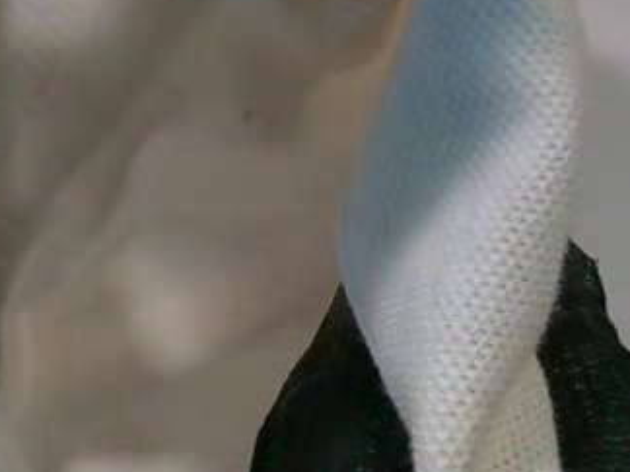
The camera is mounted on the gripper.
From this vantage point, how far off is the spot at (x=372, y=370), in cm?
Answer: Around 6.4 centimetres
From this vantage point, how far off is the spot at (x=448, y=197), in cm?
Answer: Around 6.0 centimetres
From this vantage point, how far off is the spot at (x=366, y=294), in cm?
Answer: Around 6.7 centimetres
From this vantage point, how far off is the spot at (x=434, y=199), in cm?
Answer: Around 6.1 centimetres
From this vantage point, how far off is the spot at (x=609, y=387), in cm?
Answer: Around 6.5 centimetres
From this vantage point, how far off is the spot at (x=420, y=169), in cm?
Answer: Around 6.2 centimetres
